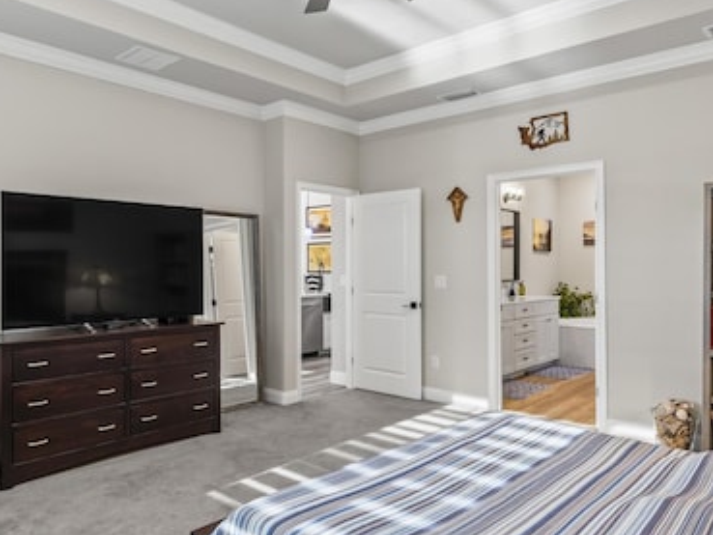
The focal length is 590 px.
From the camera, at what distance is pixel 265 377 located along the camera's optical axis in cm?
554

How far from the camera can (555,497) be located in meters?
1.91

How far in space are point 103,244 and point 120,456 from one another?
1427 mm

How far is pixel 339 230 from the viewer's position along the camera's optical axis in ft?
21.3

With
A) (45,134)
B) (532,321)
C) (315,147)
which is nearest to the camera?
(45,134)

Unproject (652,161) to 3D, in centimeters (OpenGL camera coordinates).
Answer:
(214, 78, -447)

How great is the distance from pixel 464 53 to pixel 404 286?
2.23m

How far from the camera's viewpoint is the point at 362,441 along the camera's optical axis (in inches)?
170

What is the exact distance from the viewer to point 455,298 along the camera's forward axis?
5.55 meters

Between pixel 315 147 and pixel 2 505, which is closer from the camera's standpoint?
pixel 2 505

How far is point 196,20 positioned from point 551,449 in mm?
3490

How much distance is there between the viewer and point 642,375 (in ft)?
14.8

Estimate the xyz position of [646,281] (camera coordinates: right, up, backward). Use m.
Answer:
(2.10, -0.10, -4.49)

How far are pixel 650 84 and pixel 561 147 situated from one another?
2.47 feet

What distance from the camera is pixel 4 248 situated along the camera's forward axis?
3.41 m

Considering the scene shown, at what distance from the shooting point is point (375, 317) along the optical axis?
237 inches

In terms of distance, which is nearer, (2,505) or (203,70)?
(2,505)

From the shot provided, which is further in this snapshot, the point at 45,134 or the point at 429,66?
the point at 429,66

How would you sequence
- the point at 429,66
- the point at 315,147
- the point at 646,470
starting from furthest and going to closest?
the point at 315,147 → the point at 429,66 → the point at 646,470

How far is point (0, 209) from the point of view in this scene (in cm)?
354

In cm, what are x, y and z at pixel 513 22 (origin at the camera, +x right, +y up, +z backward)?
(110, 174, -426)

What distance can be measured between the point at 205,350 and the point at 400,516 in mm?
2934

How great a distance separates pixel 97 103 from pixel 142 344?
1836mm
